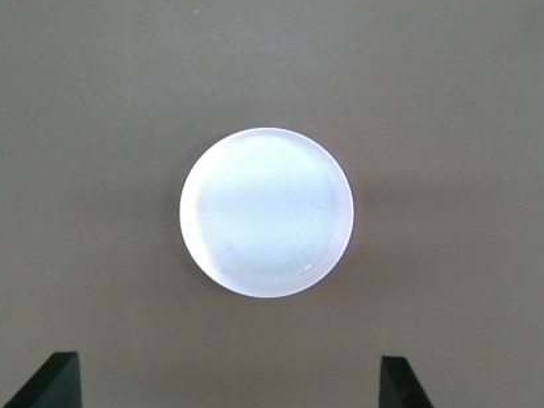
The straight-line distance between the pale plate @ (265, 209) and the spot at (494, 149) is 25.6cm.
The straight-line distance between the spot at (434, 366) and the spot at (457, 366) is 2.7cm.
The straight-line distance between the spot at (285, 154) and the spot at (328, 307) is 18.0cm.
